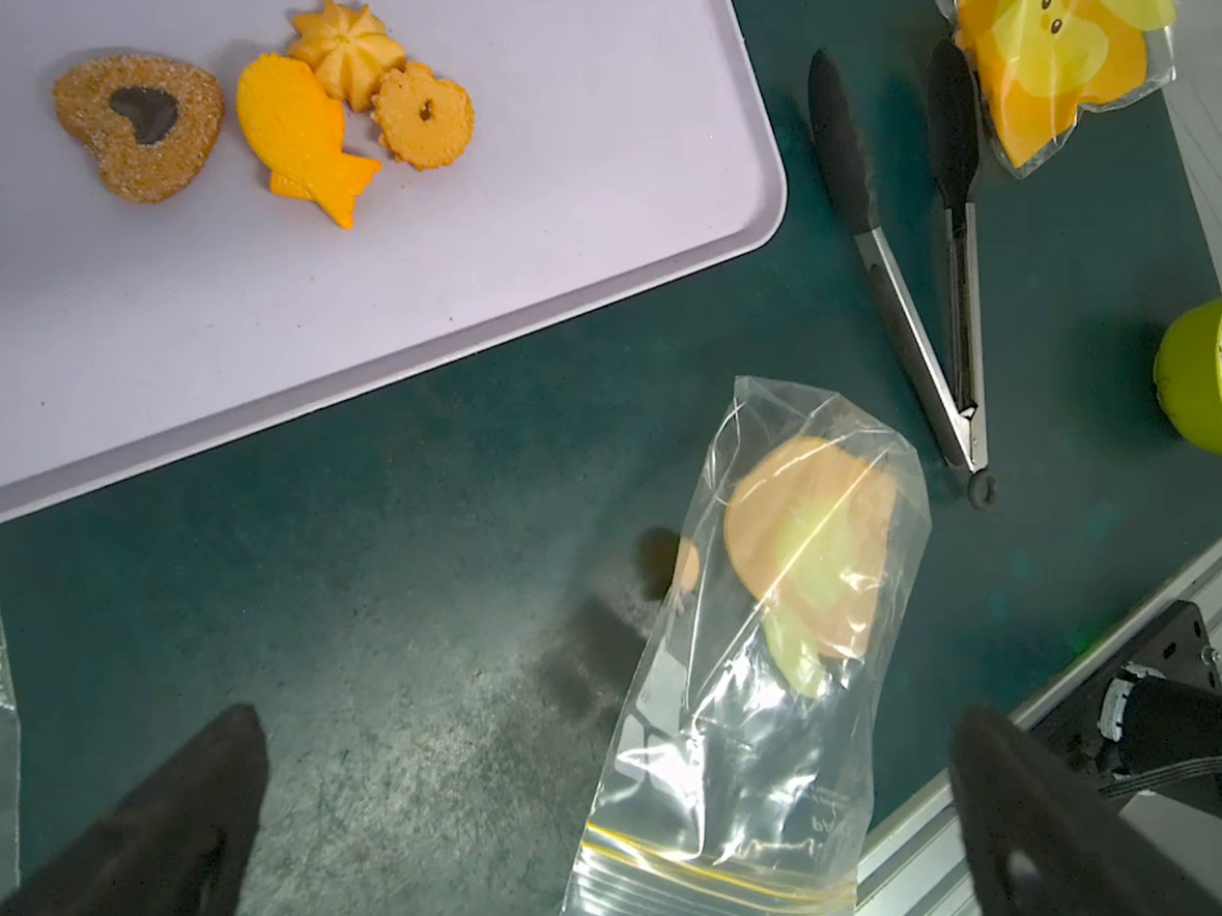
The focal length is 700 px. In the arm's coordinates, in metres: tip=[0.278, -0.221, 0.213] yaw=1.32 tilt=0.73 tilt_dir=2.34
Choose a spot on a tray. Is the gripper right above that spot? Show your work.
Tray: at (32, 338)
Where the gripper would land: (393, 569)
Error right in the picture ≈ -0.119 m
Error up in the picture ≈ 0.078 m
Picture right, in the arm's axes = (cos(yaw), sin(yaw)) = (cos(1.32), sin(1.32)) = (0.248, 0.969)
Picture up, in the arm's axes = (-sin(yaw), cos(yaw)) = (-0.969, 0.248)
Move = error right · picture right + error up · picture up = -0.119 · (0.248, 0.969) + 0.078 · (-0.969, 0.248) = (-0.105, -0.096) m
New position = tip + move = (0.278, -0.221) + (-0.105, -0.096) = (0.173, -0.317) m
Length of the move = √((-0.105)² + (-0.096)²) = 0.142 m
Lined up (within 0.02 m)? 0.142 ≥ 0.02, so no
